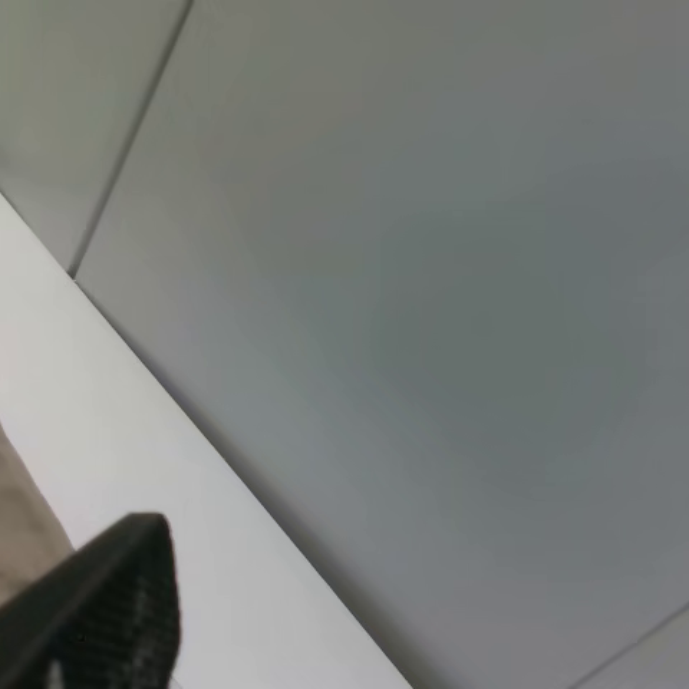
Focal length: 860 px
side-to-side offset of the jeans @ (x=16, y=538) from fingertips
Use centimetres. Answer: I need to move sideways to line up with the jeans @ (x=16, y=538), and the move is 20.9 centimetres to the left.
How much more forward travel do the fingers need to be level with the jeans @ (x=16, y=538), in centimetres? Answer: Projected onto the approach axis, the distance from the fingertips to the jeans @ (x=16, y=538) comes to 24.9 centimetres.
